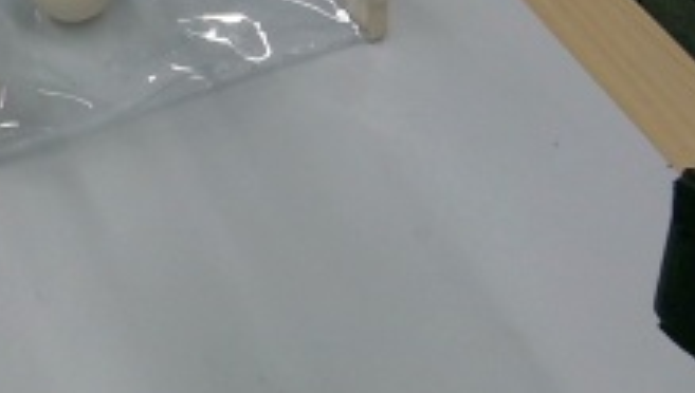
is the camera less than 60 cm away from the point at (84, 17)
yes
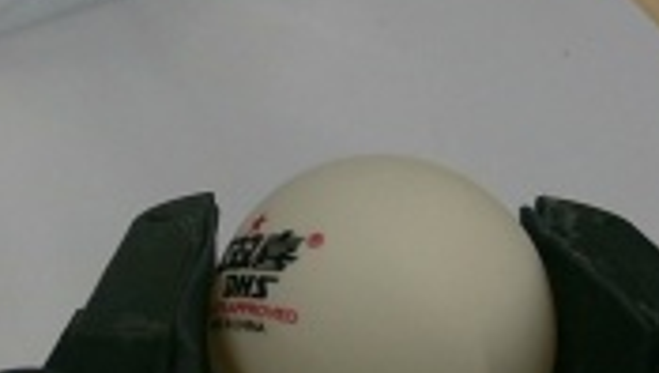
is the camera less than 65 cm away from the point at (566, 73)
yes
